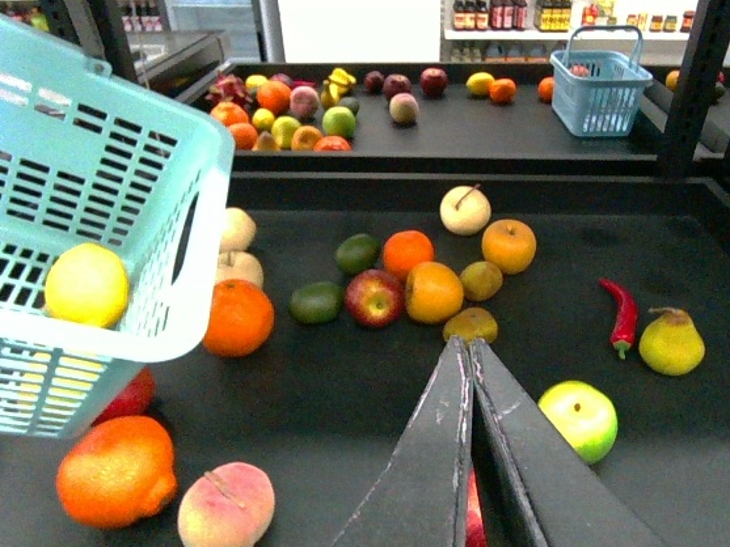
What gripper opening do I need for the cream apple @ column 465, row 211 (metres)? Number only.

0.090

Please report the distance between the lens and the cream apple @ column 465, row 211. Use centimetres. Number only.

90.4

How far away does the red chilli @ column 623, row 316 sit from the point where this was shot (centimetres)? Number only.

71.4

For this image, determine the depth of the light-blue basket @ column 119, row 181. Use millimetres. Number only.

532

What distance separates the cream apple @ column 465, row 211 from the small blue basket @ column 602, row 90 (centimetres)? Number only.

62.4

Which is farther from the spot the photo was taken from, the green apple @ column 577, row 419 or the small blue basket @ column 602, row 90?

small blue basket

